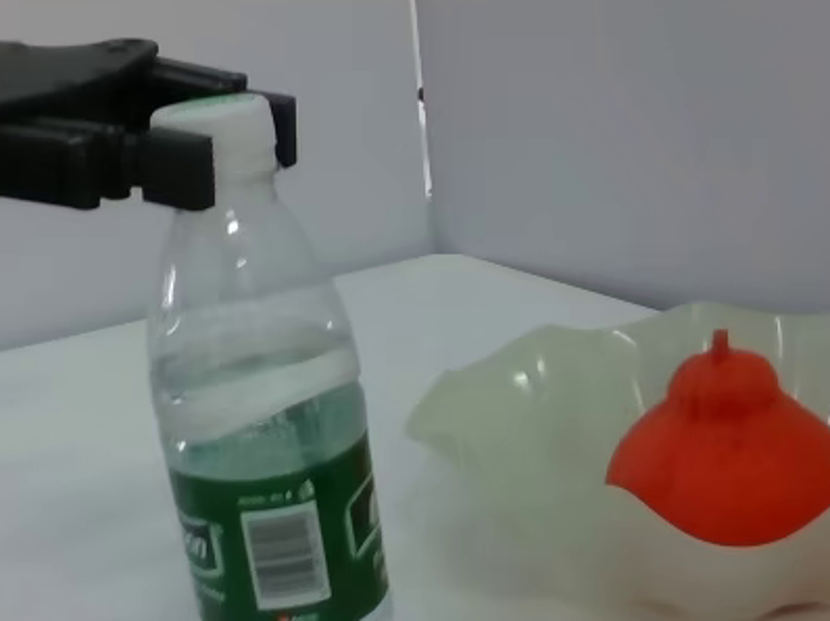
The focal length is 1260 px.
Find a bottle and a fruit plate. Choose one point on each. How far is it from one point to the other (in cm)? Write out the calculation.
Bottle: pixel (251, 349), depth ~ 33.5 cm
Fruit plate: pixel (528, 421), depth ~ 52.1 cm
Offset in the image plane ~ 10.9 cm
Depth offset = 52.1 - 33.5 = 18.6 cm
Total distance = sqrt(offset in the image plane**2 + depth offset**2) = sqrt(10.9**2 + 18.6**2) = 21.6 cm
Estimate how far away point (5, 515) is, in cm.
58.1
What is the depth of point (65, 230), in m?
0.850
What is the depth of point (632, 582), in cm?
40.9
